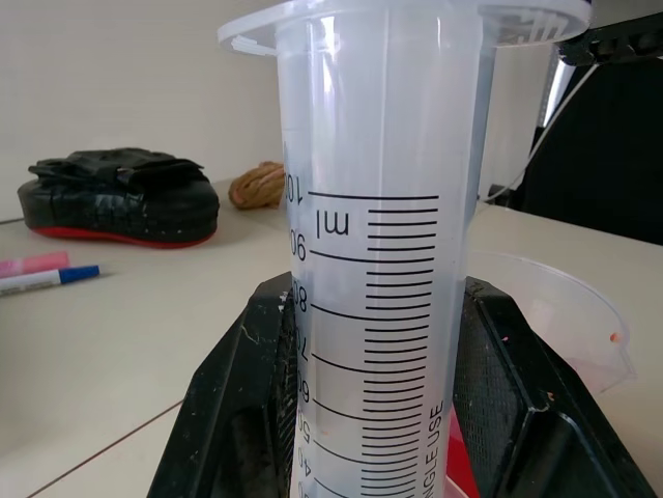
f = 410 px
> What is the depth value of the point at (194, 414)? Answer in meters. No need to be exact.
0.06 meters.
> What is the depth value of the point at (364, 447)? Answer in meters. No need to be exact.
0.08 meters.
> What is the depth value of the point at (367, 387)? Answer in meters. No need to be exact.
0.08 meters.
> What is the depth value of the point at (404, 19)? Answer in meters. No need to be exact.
0.06 meters.
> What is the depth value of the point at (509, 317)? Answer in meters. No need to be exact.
0.07 meters.
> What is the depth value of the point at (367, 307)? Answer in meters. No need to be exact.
0.07 meters.
